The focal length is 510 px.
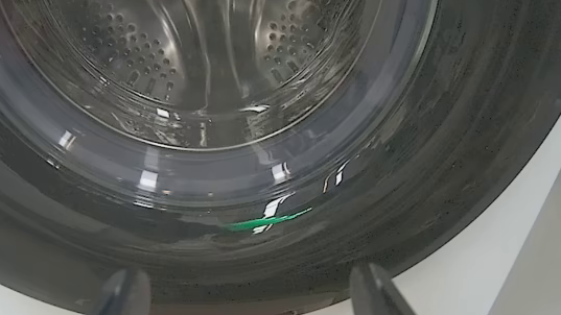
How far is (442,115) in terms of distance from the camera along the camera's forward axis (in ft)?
1.27

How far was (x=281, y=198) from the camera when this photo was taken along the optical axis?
41.0 centimetres

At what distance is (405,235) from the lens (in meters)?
0.39

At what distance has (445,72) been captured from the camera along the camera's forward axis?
37.7 cm

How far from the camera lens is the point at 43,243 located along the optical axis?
37.7 cm

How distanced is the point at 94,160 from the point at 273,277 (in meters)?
0.17

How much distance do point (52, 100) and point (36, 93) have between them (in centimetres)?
1.3

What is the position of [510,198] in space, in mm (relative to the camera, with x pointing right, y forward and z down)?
(184, 407, 33)

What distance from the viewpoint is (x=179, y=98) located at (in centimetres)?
39.5

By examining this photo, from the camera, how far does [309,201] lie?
16.06 inches

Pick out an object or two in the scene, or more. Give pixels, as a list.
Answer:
- glass (183, 5)

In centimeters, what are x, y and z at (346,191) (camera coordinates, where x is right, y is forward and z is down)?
(5.3, 40.5, 2.8)

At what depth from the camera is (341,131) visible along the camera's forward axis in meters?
0.41

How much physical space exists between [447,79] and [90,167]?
273 mm

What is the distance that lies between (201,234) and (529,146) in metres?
0.25
